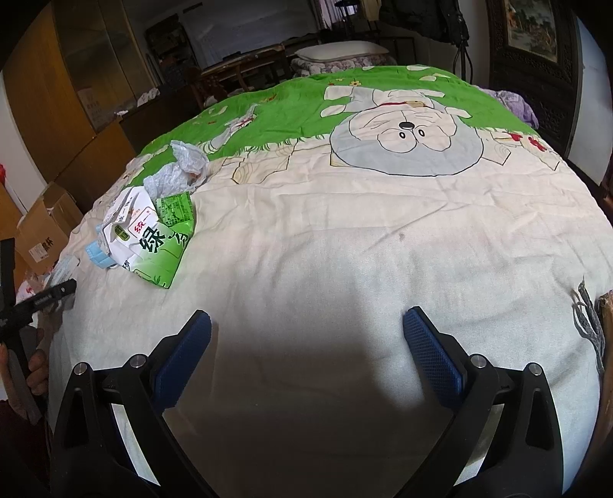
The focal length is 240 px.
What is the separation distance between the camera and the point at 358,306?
11.2 centimetres

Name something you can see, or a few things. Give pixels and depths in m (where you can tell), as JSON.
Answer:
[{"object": "blue face mask", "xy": [100, 258]}, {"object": "sheet", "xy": [406, 141], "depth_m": 0.202}, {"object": "crumpled clear plastic bag", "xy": [180, 168]}]

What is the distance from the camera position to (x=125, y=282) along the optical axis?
17.0cm

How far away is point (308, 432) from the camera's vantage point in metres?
0.078

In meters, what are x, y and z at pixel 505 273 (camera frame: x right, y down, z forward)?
(0.112, 0.016, 0.098)

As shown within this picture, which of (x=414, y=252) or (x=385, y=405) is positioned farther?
(x=414, y=252)

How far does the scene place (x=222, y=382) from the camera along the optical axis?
0.100 m

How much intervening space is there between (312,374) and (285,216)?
10.7 centimetres

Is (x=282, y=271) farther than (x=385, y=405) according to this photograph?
Yes

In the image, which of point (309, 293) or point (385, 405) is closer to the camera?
point (385, 405)

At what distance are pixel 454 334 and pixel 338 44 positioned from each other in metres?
2.149

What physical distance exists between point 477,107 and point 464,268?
0.311m

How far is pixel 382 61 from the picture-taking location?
139.8 cm

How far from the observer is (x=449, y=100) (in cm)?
26.5

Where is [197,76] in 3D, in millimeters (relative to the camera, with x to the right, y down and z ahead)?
(-795, -1207, 1239)

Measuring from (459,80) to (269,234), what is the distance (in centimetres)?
53.1

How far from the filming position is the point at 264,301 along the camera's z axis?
12.6cm

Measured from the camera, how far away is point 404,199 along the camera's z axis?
152 millimetres
